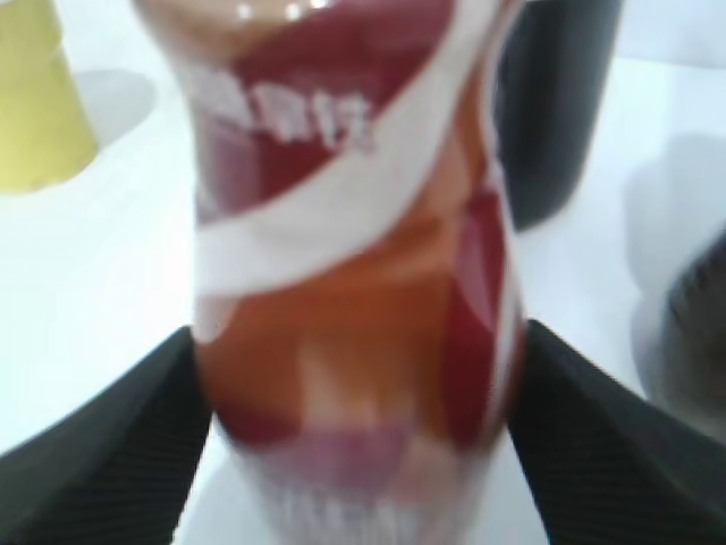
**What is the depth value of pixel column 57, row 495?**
Depth: 6.5 centimetres.

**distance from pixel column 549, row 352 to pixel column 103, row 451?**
7.5 centimetres

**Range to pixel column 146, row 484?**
I'd say 9.0 centimetres.

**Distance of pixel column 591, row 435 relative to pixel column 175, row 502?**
Close to 7.3 centimetres.

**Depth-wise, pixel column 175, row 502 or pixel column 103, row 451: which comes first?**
Closer: pixel column 103, row 451

